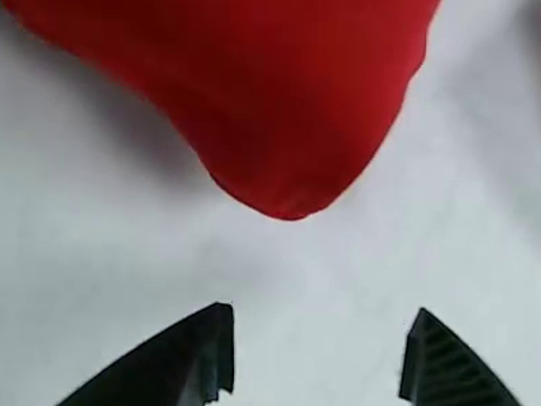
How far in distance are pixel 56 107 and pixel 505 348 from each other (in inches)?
5.17

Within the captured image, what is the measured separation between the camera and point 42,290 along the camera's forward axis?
14.5cm

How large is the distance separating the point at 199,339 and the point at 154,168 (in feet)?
0.145

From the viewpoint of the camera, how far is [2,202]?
139 millimetres

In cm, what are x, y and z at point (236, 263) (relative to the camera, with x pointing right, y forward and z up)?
(-0.9, 15.1, -1.5)

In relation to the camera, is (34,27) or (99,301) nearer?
(34,27)

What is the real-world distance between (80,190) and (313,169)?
0.055 m

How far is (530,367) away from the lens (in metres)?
0.170

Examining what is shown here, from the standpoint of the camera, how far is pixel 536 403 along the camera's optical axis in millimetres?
173

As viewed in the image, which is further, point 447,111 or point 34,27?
point 447,111

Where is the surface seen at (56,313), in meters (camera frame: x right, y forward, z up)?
(-0.052, 0.147, -0.027)

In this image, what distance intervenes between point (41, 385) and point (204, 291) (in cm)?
4.7

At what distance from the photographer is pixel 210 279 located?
151mm

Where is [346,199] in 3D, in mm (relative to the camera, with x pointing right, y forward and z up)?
(19, 151, 1)

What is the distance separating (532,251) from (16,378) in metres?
0.136

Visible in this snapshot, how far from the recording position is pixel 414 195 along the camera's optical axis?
0.153m

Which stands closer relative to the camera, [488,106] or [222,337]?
[222,337]

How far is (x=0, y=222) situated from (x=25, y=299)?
0.020 meters

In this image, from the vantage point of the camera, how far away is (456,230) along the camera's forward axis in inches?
6.17

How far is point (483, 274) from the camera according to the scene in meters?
0.161

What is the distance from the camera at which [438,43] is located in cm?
14.4
